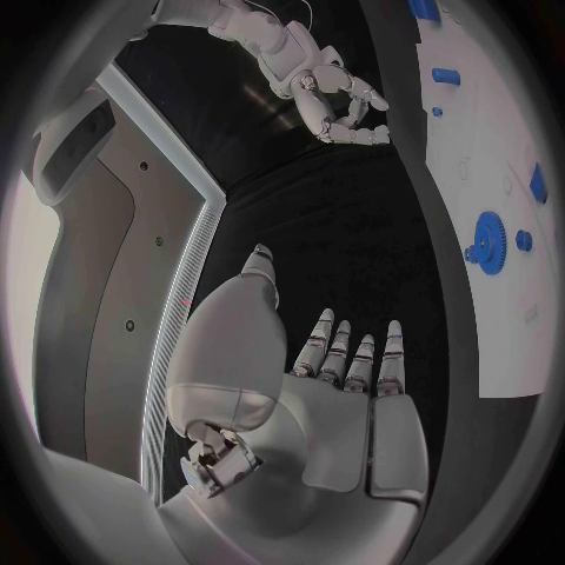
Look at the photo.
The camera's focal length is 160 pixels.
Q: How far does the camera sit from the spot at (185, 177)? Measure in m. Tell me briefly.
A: The spot at (185, 177) is at a depth of 1.191 metres.
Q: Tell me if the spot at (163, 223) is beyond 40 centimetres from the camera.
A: Yes
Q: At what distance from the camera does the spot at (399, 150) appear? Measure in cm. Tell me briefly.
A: From the viewpoint of this photo, the spot at (399, 150) is 39.8 centimetres away.
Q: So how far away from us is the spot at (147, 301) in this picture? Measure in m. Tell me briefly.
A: The spot at (147, 301) sits 0.988 metres from the camera.
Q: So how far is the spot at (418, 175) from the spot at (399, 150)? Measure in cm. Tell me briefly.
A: The spot at (399, 150) lies at a distance from the spot at (418, 175) of about 17.6 centimetres.
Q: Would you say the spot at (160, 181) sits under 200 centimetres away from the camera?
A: Yes
